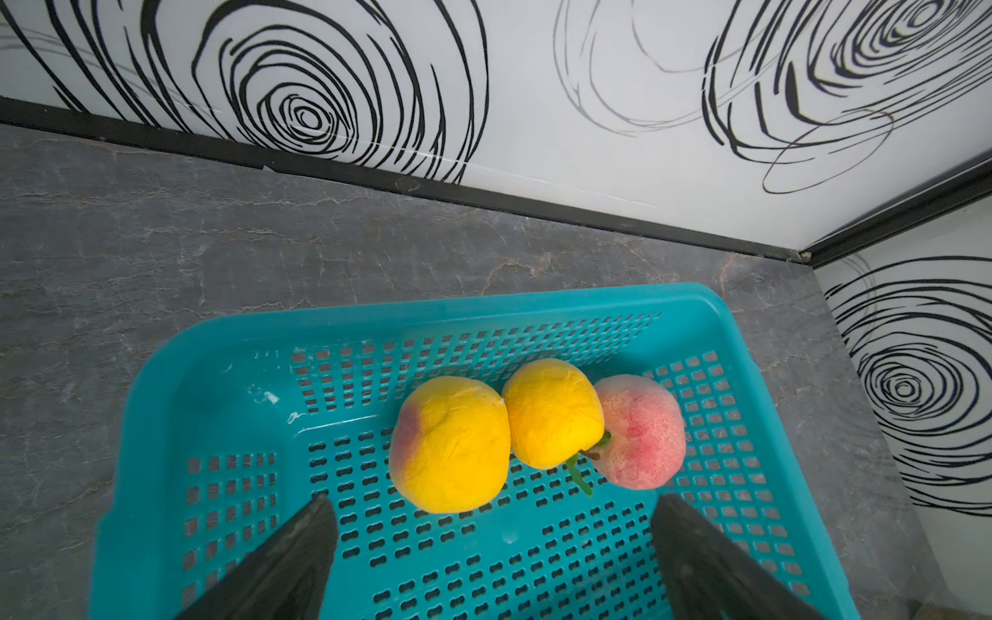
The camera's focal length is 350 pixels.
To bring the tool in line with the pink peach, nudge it right.
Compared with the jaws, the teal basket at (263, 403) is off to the left.
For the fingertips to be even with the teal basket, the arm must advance 8.5 cm.
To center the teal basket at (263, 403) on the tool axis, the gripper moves 12.4 cm to the left and 3.7 cm down.
